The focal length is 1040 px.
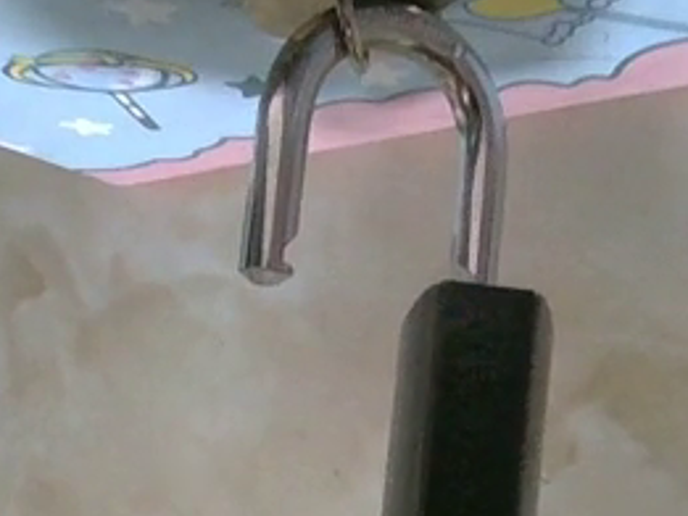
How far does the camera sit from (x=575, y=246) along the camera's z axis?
0.129 m

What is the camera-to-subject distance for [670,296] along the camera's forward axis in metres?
0.121

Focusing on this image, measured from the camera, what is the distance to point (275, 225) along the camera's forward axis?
3.87 inches

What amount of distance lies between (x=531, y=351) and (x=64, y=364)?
0.115 m

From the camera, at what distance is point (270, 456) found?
0.490 ft

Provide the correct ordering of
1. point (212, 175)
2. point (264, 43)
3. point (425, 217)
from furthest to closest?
1. point (212, 175)
2. point (425, 217)
3. point (264, 43)

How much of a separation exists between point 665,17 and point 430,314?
0.049 meters

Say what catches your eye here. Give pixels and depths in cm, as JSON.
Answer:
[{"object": "padlock", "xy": [462, 472], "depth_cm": 8.0}]

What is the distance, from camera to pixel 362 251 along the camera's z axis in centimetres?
14.7

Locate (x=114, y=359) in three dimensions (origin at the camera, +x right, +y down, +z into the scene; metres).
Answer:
(-0.037, 0.017, 0.171)

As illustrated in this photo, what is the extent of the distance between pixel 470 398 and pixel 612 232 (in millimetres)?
53

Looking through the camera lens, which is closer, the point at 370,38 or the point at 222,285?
the point at 370,38

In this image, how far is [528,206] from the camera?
0.439 feet

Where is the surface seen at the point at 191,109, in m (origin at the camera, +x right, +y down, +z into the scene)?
(-0.020, -0.020, 0.141)

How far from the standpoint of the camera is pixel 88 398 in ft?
0.568

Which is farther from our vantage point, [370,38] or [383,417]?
[383,417]

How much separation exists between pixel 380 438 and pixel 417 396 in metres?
0.058

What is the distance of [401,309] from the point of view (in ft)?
0.465
